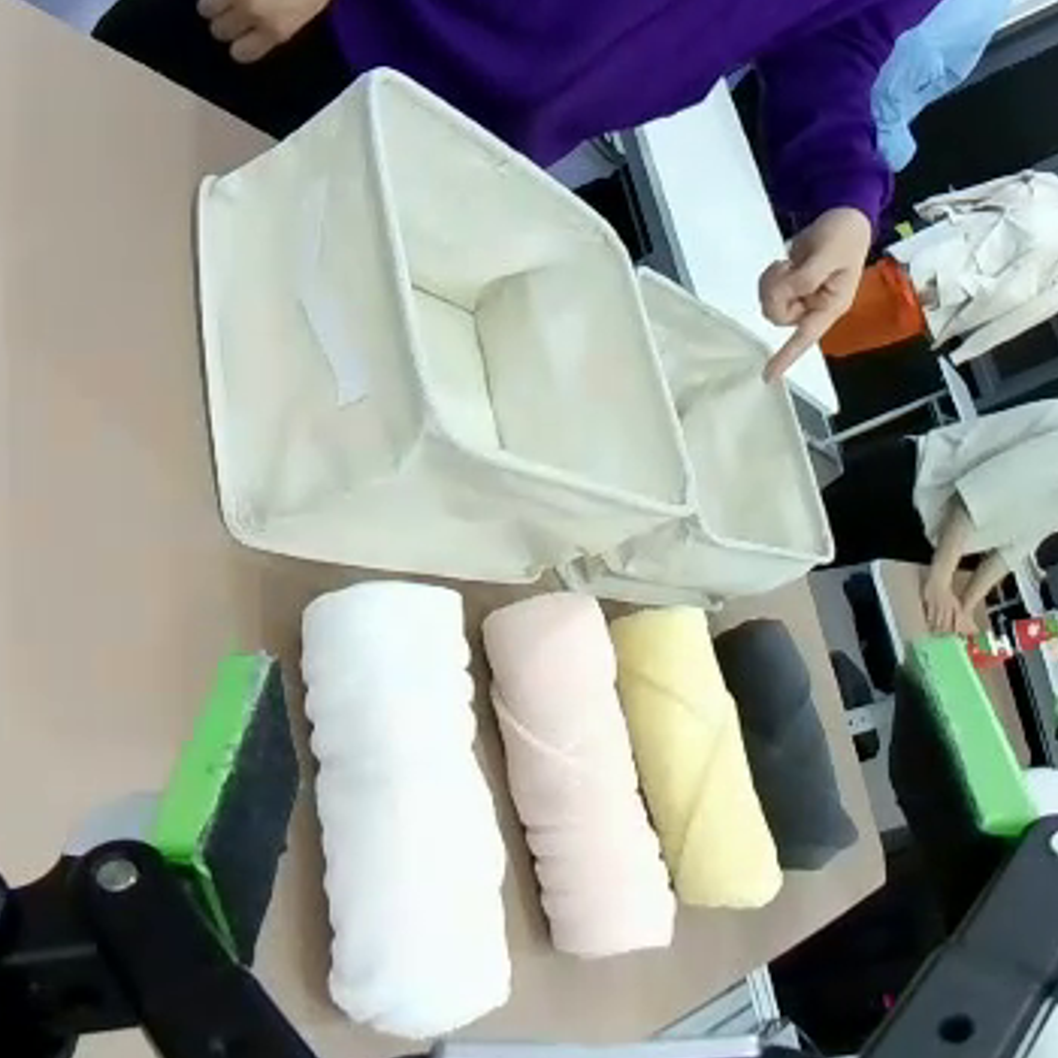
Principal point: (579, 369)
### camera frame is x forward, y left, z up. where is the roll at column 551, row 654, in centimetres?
[61.8, 1.5, -16.3]

